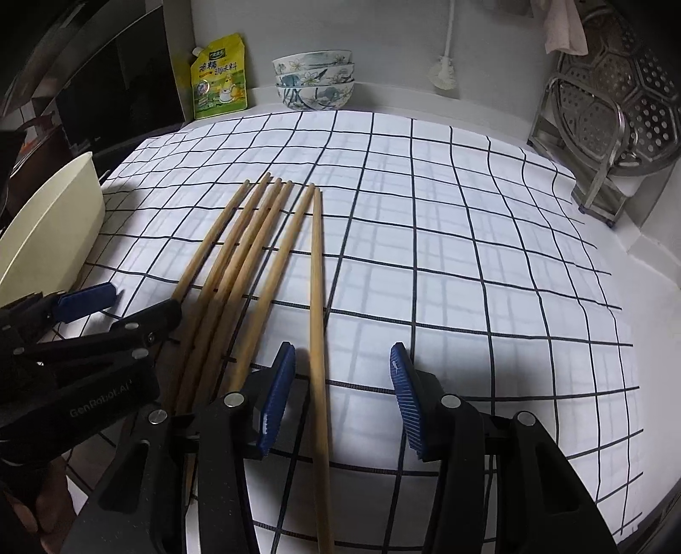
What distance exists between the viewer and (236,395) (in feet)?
0.250

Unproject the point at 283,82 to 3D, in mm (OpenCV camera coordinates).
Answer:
(-80, -284, 268)

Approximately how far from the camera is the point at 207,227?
184 mm

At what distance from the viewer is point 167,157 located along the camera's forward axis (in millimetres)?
272

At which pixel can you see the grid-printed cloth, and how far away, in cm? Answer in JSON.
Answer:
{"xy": [468, 278], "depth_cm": 15.6}

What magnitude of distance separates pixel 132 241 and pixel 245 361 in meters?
0.175

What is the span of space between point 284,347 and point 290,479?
62mm

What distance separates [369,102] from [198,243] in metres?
0.389

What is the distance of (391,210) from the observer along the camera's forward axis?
7.60 inches

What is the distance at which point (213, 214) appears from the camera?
19.3 centimetres

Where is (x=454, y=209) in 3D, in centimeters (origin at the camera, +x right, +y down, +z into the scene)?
(9.4, -6.7, 19.7)

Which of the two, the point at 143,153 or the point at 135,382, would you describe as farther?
the point at 143,153

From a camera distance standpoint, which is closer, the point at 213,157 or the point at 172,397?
the point at 172,397

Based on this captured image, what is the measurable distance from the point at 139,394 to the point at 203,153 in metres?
0.309

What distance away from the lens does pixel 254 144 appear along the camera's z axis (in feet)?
0.876

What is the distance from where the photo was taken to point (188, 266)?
6.17 inches

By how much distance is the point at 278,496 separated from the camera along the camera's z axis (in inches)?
3.41

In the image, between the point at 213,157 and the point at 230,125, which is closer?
the point at 213,157
